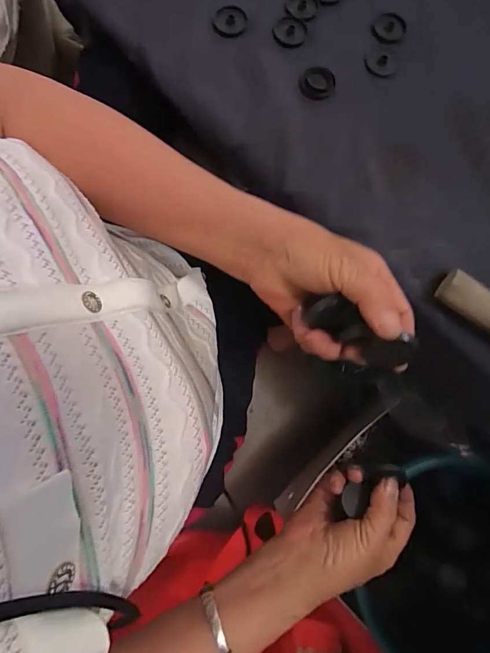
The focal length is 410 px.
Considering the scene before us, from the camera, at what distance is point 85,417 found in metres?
0.189

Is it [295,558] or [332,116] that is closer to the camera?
[295,558]

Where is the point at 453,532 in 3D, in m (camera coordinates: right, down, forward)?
(0.266, 0.252, 0.545)

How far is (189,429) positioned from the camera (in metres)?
0.237

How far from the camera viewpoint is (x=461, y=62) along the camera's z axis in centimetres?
37.5

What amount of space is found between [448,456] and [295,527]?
265 mm

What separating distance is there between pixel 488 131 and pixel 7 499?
1.464 feet

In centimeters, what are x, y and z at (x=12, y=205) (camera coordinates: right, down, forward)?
(-11.9, -6.5, 21.1)

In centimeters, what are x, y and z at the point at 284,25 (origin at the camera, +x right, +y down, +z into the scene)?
(4.1, -30.9, 38.7)

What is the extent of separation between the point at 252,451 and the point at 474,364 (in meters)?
0.531

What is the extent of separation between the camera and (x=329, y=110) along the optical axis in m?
0.376

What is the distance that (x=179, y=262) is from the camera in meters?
0.391

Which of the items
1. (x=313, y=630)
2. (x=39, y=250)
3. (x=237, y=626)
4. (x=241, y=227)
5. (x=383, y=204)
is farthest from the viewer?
(x=313, y=630)

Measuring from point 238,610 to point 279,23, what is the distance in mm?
518

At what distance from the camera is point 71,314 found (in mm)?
206

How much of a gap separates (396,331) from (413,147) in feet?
0.736

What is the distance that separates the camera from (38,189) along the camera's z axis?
0.228 metres

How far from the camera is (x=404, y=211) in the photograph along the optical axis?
1.173 ft

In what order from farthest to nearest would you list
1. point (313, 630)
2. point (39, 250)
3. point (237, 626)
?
point (313, 630) → point (237, 626) → point (39, 250)

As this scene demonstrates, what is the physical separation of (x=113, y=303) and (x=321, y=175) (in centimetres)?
23.6

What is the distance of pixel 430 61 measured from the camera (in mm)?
380

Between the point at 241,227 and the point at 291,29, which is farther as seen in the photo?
the point at 291,29
